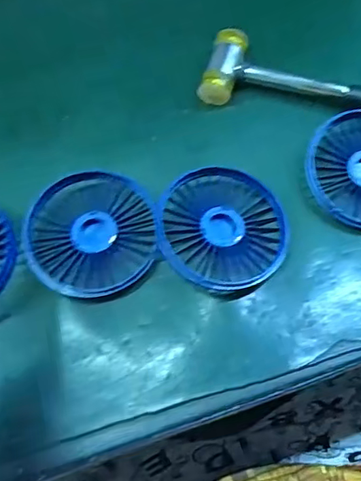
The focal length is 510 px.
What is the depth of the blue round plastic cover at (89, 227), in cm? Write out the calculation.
Edges: (21, 234), (156, 234)
Real size ≈ 9.1 cm
Size in the image = 156 - 21 = 135 px
Distance from the camera = focal length × real size / size in the image = 510 × 9.1 / 135 = 34.4 cm
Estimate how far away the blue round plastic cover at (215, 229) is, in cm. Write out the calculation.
Edges: (157, 229), (288, 229)
Real size ≈ 8.8 cm
Size in the image = 288 - 157 = 131 px
Distance from the camera = focal length × real size / size in the image = 510 × 8.8 / 131 = 34.3 cm
